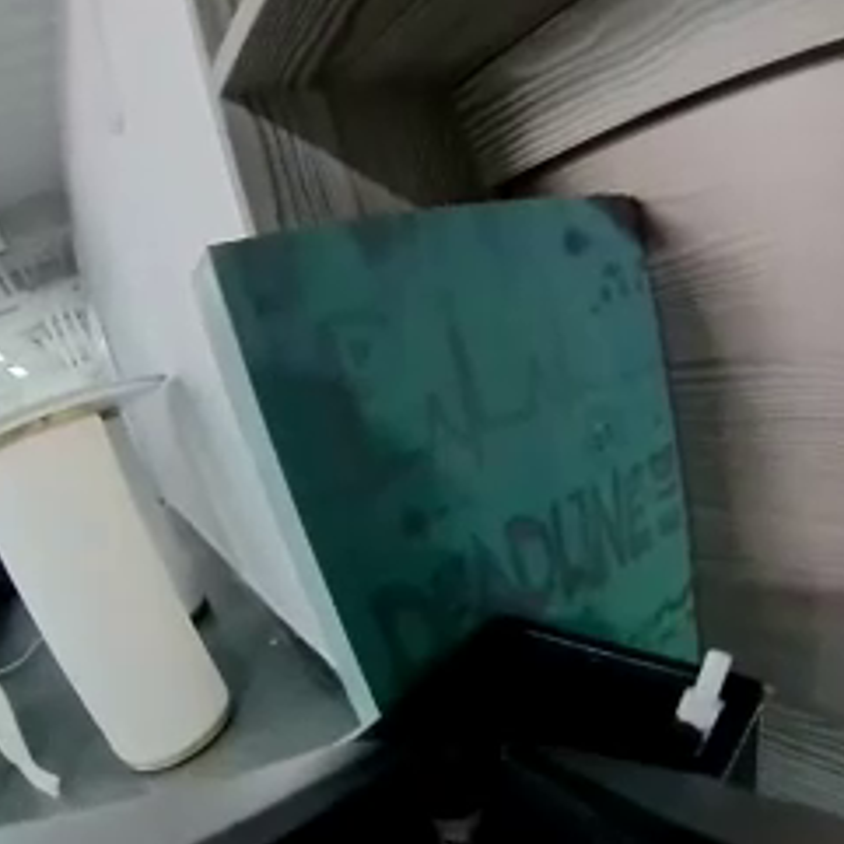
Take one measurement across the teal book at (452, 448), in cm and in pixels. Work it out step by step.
Real size ≈ 13.0 cm
Edge pixels: (409, 210), (484, 620)
Size in the image = sqrt((484 - 409)^2 + (620 - 210)^2) = 417 px
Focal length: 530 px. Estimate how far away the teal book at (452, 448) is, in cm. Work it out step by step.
Depth = focal length * real size / size in the image = 530 * 13.0 / 417 = 16.5 cm
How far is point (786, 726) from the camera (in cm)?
23.1
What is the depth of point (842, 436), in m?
0.168
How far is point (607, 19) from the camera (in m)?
0.156
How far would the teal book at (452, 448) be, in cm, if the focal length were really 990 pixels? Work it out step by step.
Depth = focal length * real size / size in the image = 990 * 13.0 / 417 = 30.9 cm
